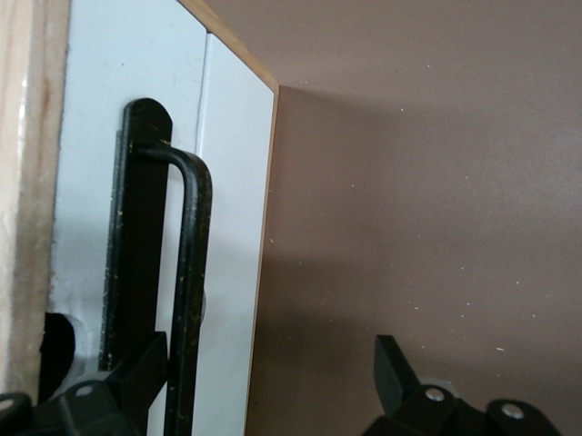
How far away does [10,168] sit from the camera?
109mm

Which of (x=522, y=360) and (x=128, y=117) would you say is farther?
(x=522, y=360)

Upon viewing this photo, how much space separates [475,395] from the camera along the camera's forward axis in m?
0.253

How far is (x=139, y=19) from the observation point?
0.487ft

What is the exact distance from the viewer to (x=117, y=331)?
0.486 ft

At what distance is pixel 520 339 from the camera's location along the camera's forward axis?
244mm

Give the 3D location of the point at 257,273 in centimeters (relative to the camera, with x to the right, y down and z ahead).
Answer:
(-3.0, 4.4, 29.7)

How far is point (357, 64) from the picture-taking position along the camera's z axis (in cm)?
28.3

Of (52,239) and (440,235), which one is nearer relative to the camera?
(52,239)

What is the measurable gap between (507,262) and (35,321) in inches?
10.69

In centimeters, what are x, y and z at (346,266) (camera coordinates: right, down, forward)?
(4.2, 3.6, 28.4)

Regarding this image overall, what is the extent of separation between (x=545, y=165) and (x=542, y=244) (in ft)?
0.179

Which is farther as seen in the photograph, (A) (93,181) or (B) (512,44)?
(B) (512,44)

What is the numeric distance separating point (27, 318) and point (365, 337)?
8.89 inches

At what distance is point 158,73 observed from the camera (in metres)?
0.163

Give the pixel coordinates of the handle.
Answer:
[191, 272]

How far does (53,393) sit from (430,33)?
0.314m

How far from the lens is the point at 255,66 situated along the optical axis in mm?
260
